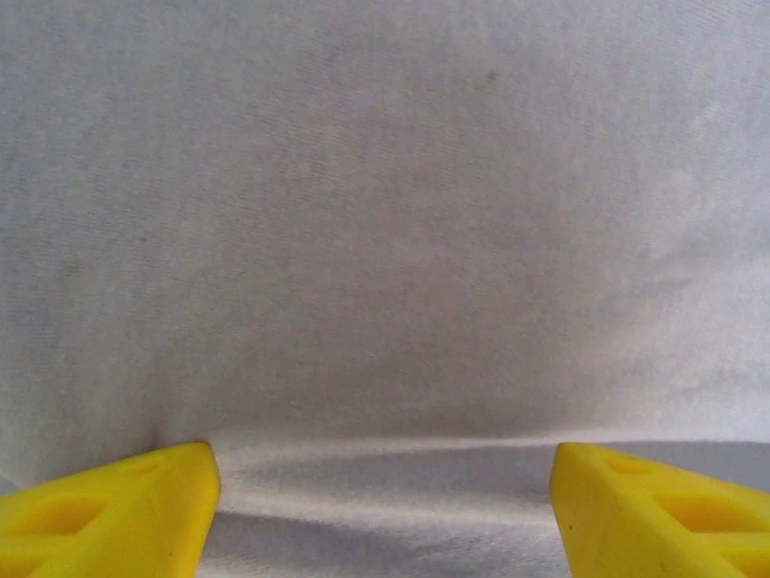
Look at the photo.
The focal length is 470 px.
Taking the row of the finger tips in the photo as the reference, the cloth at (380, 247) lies above it.
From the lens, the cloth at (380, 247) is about 8.4 centimeters away.
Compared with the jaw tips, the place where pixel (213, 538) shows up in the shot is lower.
